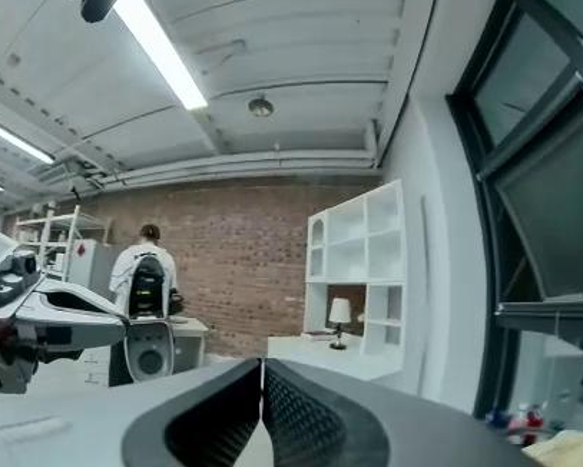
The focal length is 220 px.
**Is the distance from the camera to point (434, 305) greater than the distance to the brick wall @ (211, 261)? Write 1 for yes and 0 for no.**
0

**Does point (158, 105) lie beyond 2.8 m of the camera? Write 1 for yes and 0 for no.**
0

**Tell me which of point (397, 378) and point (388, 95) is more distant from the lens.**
point (388, 95)

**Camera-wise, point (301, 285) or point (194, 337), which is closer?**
point (194, 337)

